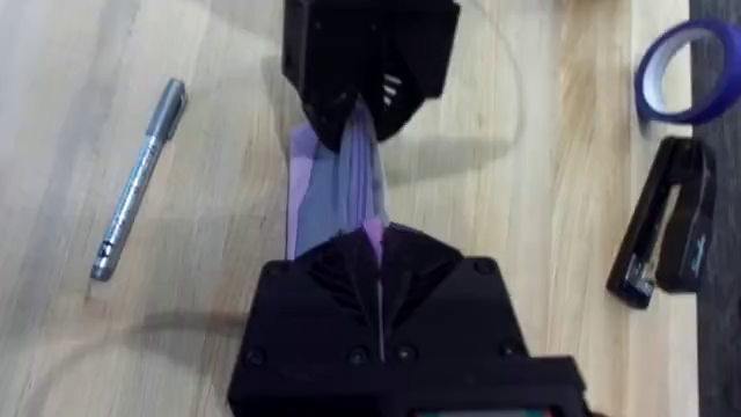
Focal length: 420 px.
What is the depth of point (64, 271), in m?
0.266
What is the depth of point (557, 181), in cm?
39.6
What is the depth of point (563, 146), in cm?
40.5
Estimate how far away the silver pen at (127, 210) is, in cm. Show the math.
Physical size ≈ 14.3 cm
Edge pixels: (98, 280), (181, 81)
Size in pixels = √((181 - 98)² + (280 - 81)²) = 216 px
Distance from the camera = focal length · physical size / size in pixels = 420 · 14.3 / 216 = 27.8 cm
